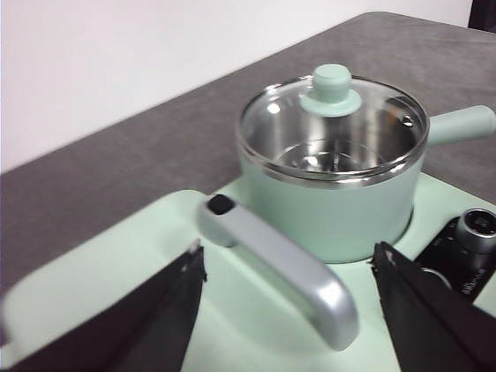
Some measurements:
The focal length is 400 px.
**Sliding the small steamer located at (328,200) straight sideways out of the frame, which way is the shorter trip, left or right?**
Right

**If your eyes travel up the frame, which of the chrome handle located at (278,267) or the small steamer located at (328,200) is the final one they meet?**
The small steamer

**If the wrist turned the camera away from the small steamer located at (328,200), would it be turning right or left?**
Left

